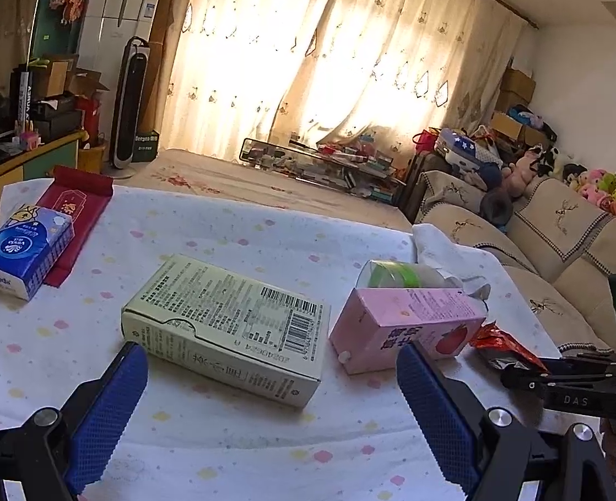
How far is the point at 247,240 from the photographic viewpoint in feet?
1.03

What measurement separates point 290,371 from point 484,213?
2.25m

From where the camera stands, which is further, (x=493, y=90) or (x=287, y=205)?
(x=493, y=90)

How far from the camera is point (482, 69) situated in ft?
7.83

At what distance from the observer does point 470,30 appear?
2.23m

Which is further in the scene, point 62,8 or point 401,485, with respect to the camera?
point 62,8

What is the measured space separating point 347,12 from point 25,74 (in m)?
2.30

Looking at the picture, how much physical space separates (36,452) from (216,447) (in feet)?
0.38

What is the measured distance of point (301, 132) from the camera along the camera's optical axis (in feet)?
8.88

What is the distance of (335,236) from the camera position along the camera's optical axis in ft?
1.19

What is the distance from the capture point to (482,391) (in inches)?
9.64

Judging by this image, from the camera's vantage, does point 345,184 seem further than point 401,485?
Yes

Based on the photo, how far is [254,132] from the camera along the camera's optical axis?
263.8 centimetres

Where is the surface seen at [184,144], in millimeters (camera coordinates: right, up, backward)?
(-1013, 901, -2608)

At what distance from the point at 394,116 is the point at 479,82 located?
0.89 meters

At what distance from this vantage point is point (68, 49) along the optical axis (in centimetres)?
160.5

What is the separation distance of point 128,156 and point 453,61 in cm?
271.9

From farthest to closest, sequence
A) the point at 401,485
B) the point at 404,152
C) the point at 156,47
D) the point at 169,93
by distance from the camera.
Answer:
the point at 404,152, the point at 169,93, the point at 156,47, the point at 401,485

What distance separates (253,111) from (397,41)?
1348 mm

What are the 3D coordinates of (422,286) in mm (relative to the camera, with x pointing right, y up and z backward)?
(95, -29, -268)

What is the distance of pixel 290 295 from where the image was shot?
225 mm

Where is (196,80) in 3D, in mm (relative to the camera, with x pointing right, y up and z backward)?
(-861, 1378, -2376)

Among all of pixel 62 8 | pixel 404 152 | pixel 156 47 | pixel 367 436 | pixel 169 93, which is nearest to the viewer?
pixel 367 436
